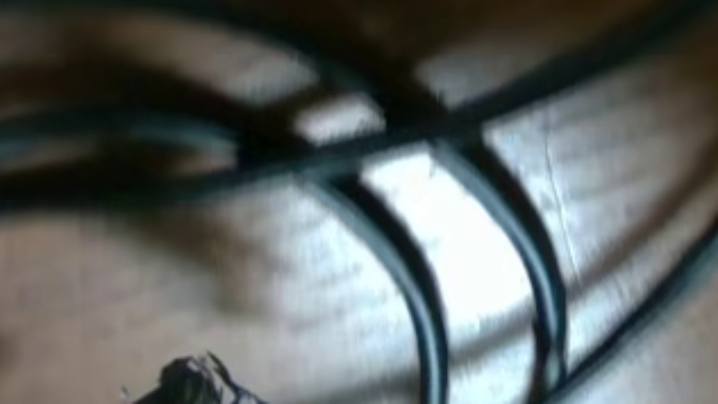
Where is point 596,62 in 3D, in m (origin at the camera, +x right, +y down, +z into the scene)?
(0.031, -0.018, 0.093)

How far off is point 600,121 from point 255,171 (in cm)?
4.7

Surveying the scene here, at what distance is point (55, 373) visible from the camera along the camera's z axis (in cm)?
12.6

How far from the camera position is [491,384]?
12.3cm

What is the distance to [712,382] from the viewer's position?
0.121m

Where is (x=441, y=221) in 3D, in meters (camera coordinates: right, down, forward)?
(0.012, 0.003, 0.107)

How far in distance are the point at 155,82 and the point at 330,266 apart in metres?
0.035

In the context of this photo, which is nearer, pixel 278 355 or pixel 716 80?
pixel 716 80

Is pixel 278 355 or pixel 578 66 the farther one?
pixel 278 355

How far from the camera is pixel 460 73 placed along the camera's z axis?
3.76 inches

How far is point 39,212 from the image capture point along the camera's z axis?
0.363 ft

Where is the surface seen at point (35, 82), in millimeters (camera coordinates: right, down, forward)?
(-40, -15, 101)

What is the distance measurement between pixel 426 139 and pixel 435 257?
0.020 metres

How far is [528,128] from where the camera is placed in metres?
0.099

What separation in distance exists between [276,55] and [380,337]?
48 millimetres

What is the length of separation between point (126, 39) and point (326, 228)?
0.118 ft

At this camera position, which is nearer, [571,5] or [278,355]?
[571,5]

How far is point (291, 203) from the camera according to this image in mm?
107

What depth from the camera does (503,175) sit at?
0.103m

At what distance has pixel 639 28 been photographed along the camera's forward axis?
3.56 inches
